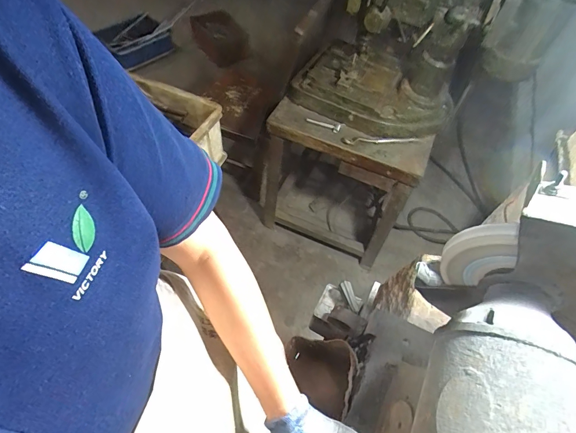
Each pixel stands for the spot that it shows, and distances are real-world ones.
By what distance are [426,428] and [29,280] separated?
361 mm

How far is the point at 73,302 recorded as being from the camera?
191mm

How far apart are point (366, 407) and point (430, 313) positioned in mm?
299

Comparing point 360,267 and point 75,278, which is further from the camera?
point 360,267

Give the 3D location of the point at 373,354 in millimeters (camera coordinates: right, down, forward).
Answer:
(147, 237, 586)

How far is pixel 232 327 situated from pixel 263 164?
1.134 meters

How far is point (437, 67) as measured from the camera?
3.282 ft

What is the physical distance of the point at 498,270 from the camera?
1.451ft

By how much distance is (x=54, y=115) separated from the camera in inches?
6.88

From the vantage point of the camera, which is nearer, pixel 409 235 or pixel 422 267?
pixel 422 267

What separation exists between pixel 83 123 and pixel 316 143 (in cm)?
94.3

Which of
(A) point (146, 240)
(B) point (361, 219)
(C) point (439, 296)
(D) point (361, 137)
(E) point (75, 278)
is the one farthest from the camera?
(B) point (361, 219)

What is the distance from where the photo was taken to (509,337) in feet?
1.114

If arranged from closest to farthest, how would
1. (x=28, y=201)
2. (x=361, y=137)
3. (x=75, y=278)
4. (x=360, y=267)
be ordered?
(x=28, y=201) → (x=75, y=278) → (x=361, y=137) → (x=360, y=267)

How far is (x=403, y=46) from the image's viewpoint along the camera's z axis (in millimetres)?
1326

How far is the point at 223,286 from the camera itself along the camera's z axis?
366 millimetres

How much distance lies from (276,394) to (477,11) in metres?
1.011

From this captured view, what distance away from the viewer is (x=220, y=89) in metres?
1.549

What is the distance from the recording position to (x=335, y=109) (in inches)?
44.61

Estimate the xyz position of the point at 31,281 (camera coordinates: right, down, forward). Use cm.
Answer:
(-12.6, 3.2, 16.8)

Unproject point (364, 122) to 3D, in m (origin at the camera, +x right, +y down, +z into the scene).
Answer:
(0.247, -0.301, 1.100)

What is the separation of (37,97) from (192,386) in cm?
28.3

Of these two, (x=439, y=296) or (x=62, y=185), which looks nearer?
(x=62, y=185)
